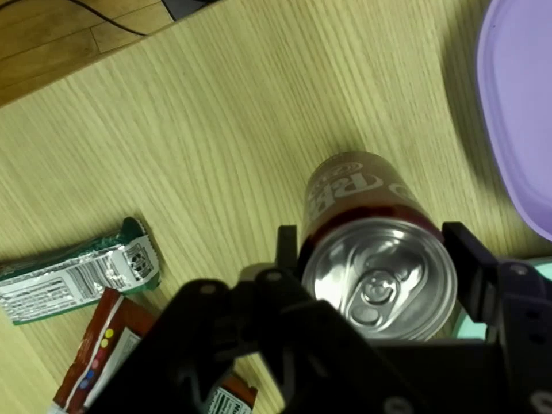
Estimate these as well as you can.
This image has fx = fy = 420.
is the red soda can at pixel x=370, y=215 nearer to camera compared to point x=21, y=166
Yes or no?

Yes.

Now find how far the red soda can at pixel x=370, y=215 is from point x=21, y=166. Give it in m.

Somewhere around 0.247 m.

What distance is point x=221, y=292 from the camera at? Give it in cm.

I'd say 11.8 cm.

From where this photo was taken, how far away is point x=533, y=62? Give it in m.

It's 0.238 m away.

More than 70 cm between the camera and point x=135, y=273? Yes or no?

No.

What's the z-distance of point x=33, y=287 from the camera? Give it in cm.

Point x=33, y=287 sits about 28.9 cm away.

